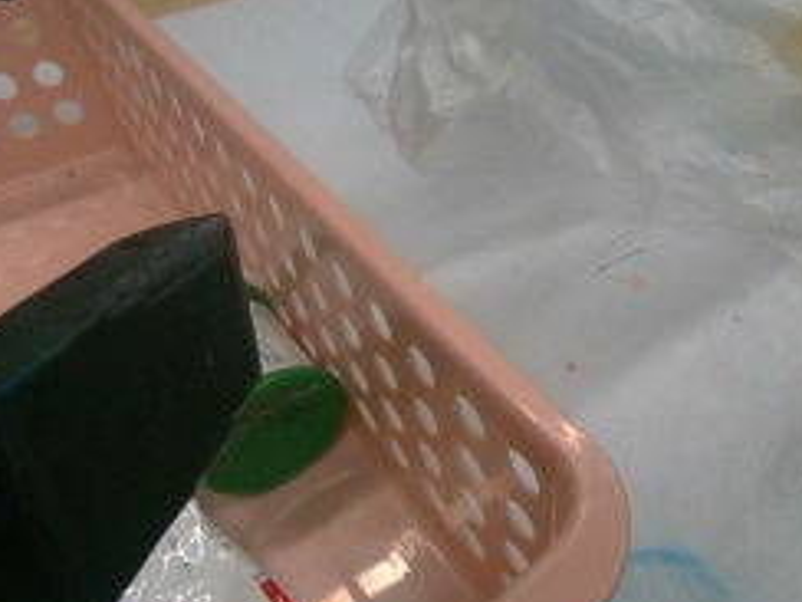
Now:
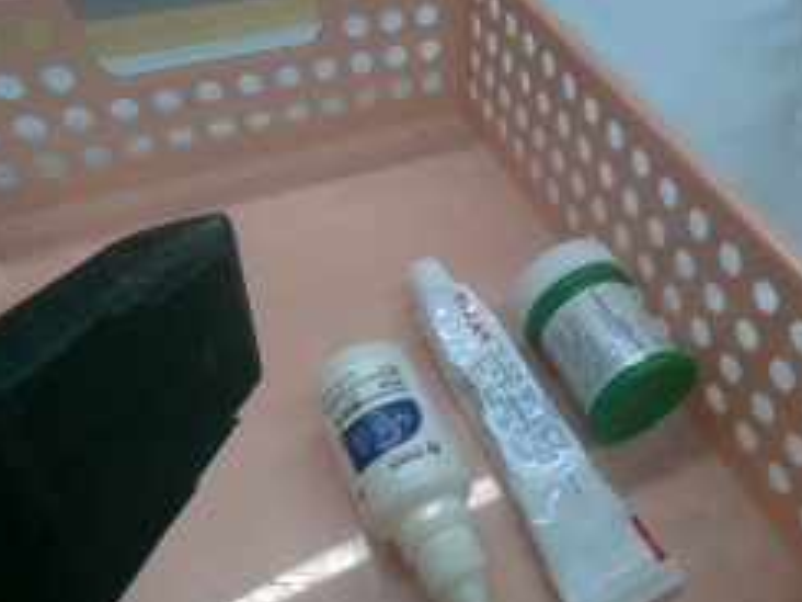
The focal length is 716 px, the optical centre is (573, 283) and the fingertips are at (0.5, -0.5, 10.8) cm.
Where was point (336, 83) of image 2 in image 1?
out of view
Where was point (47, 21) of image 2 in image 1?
out of view
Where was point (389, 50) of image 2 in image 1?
out of view
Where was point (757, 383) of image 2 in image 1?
[378, 388]
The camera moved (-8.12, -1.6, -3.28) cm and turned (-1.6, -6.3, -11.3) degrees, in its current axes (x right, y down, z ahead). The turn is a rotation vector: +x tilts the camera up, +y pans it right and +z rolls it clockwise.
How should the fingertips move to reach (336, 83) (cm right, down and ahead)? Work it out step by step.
Match in image 1: out of view, so can't triangulate
Estimated depth ≈ 29.5 cm
Right of the camera = (x - centre x) × depth / focal length = (336 - 573) × 29.5 / 716 = -9.8 cm
Down from the camera = (y - centre y) × depth / focal length = (83 - 283) × 29.5 / 716 = -8.2 cm
Offset = (right, down, depth) - fingertips = (-9.8, -8.2, 29.5) - (0.5, -0.5, 10.8) = (-10.3, -7.7, 18.7) cm
Between the fingers? no
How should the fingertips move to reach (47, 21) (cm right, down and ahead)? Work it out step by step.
Match in image 1: out of view, so can't triangulate
Estimated depth ≈ 23.5 cm
Right of the camera ≈ -17.5 cm
Down from the camera ≈ -8.7 cm
Offset = (right, down, depth) - fingertips = (-17.5, -8.7, 23.5) - (0.5, -0.5, 10.8) = (-18.0, -8.2, 12.7) cm
Between the fingers? no
